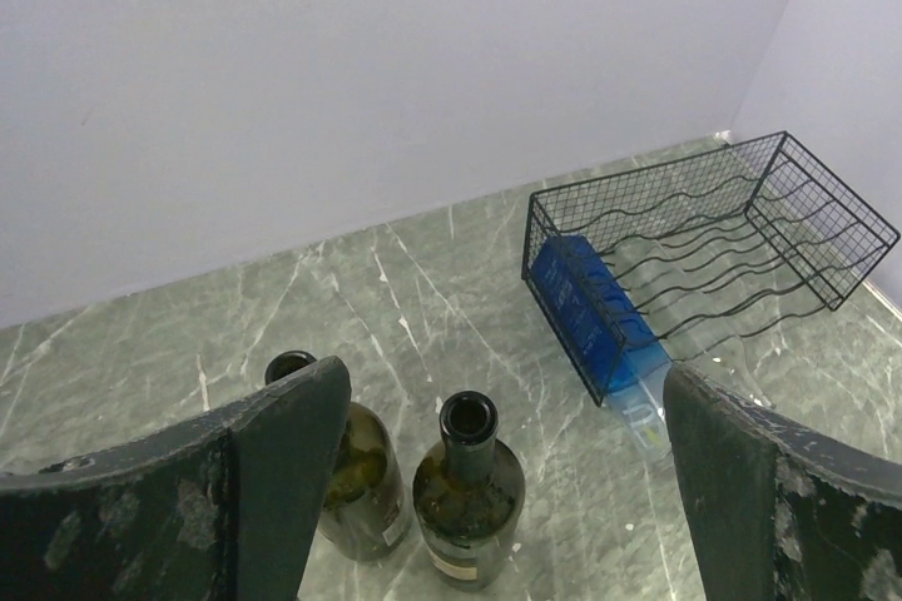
Operator: Is the dark wine bottle seen at (467, 488) located at the right of the gripper, in this picture?
(a) Yes
(b) No
Robot: b
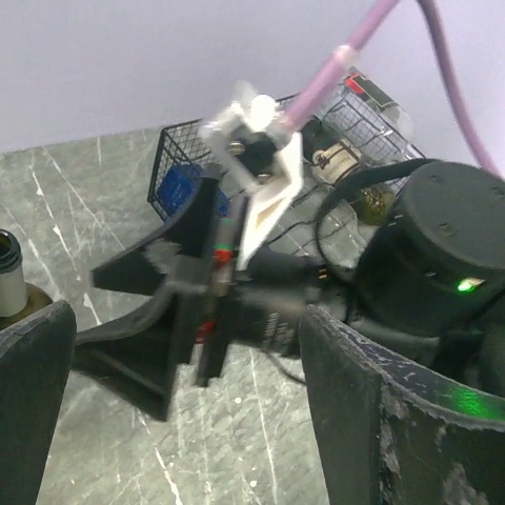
Operator: Is the wine bottle seen at (9, 299) located at the right of the gripper, in this picture?
(a) Yes
(b) No
Robot: b
